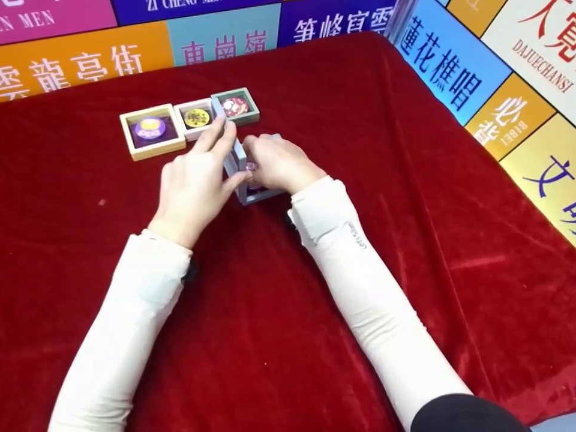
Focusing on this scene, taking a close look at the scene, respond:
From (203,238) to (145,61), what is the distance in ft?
1.326

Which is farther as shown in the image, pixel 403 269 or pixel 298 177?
pixel 403 269

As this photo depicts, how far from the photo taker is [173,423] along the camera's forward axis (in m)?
0.330

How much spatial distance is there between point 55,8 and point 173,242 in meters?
0.461

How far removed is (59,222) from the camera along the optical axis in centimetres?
42.1

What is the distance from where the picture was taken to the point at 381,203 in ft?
1.706

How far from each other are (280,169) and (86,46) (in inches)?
17.39

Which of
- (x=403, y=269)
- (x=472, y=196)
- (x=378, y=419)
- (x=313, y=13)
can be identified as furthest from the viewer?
(x=313, y=13)

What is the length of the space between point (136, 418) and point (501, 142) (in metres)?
0.750

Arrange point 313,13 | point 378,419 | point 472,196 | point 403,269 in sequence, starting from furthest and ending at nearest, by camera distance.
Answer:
point 313,13 → point 472,196 → point 403,269 → point 378,419

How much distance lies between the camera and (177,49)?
60.1cm

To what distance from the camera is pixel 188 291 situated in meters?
0.397

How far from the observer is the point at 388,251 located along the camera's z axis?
0.480 m

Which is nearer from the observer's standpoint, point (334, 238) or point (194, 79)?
point (334, 238)

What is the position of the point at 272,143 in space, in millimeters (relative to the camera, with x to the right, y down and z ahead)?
(-22, -98, 429)

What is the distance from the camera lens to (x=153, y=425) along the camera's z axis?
32.7 cm

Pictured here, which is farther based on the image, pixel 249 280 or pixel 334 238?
pixel 249 280

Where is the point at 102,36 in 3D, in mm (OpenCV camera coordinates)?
(-325, -316, 526)

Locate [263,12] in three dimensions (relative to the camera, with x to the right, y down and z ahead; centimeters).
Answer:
(-4.9, -39.6, 62.1)

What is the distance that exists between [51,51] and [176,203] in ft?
1.434

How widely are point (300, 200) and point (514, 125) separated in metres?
0.481

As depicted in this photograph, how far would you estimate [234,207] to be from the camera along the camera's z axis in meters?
0.476

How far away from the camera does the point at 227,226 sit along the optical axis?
45.5 cm
